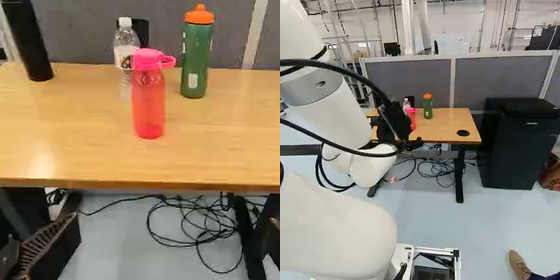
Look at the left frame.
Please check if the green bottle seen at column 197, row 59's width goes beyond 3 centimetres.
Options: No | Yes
Yes

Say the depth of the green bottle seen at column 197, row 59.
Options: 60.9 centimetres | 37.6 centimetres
60.9 centimetres

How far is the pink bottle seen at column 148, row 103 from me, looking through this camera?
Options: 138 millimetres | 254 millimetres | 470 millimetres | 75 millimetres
470 millimetres

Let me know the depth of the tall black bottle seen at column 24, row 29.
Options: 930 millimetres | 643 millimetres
643 millimetres

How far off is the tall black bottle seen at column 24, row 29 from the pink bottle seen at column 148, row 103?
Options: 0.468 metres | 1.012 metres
0.468 metres

